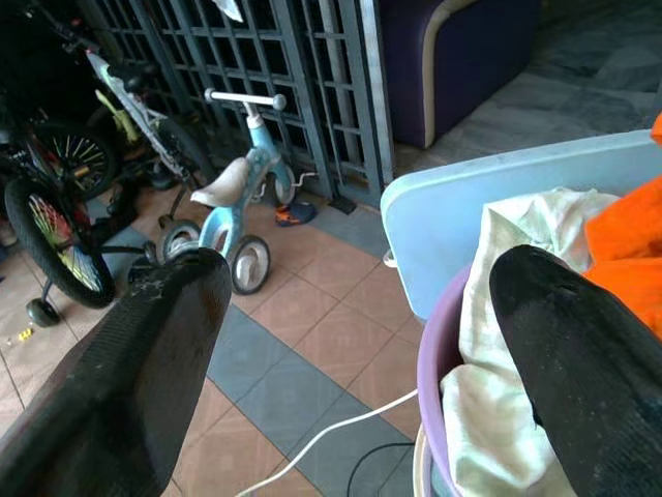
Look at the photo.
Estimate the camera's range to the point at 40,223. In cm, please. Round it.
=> It's about 119 centimeters away.
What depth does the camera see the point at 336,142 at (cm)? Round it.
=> That's 134 centimeters.
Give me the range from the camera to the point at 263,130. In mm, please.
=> The camera is 1308 millimeters from the point at 263,130.
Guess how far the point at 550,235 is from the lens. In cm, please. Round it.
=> That's 36 centimeters.
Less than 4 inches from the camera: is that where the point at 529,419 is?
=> No
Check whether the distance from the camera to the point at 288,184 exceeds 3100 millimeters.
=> No
